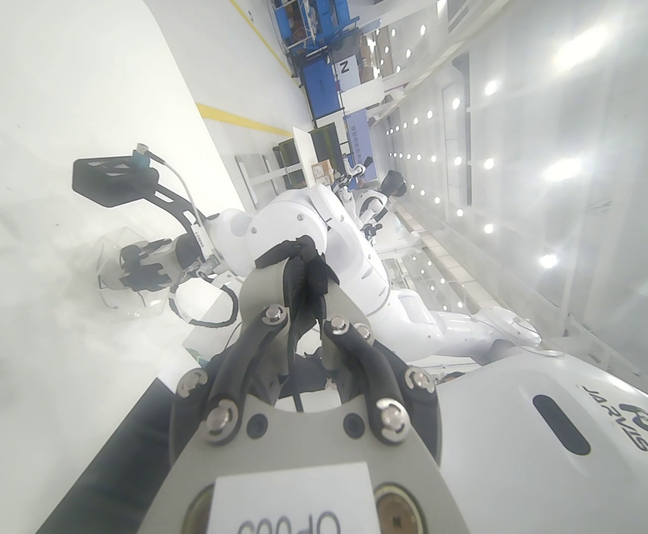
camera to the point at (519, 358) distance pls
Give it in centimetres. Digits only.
38.3

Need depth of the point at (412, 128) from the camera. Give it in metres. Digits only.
6.084

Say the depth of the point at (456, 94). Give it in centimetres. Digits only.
482.9

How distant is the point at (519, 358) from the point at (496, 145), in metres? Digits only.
5.610

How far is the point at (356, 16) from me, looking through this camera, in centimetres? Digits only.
424.1

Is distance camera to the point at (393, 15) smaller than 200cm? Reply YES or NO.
NO

